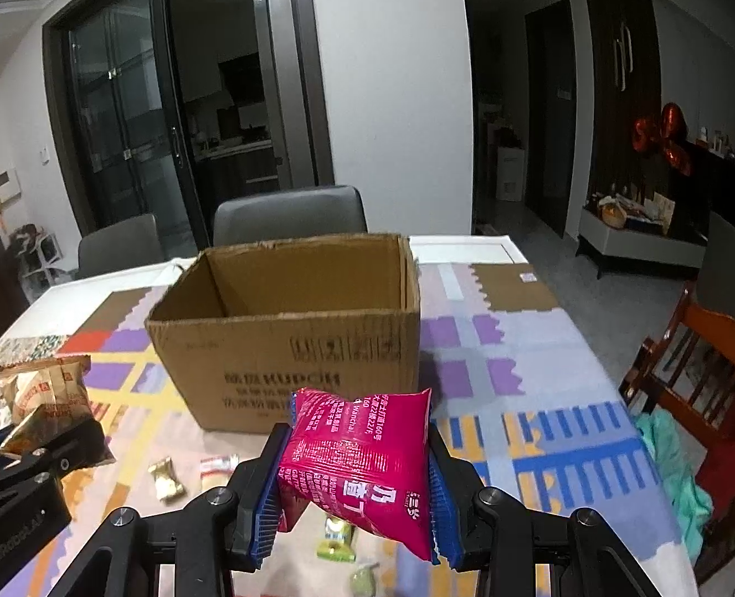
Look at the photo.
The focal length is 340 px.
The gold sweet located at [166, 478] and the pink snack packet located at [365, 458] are 30cm apart.
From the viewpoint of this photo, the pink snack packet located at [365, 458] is 9cm away.
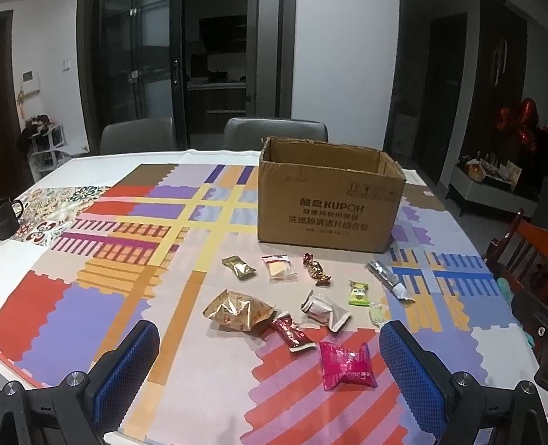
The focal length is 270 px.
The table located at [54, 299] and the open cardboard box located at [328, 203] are 49cm apart.
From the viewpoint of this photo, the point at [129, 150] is 98cm away.
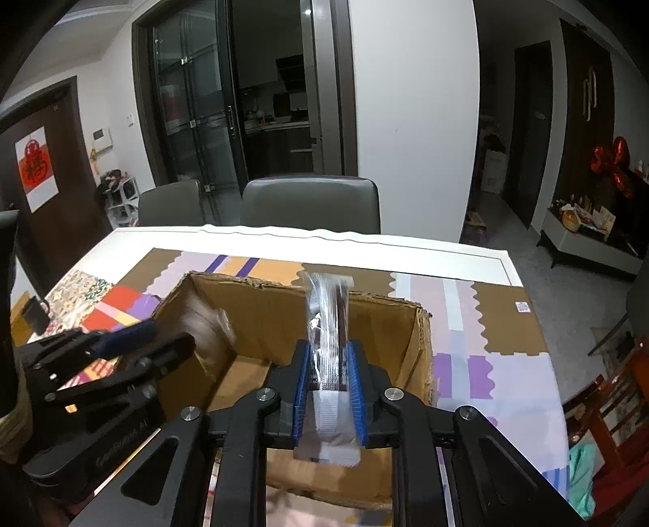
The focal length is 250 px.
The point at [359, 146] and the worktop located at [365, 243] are 80cm apart.
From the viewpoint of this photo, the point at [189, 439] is 5cm away.
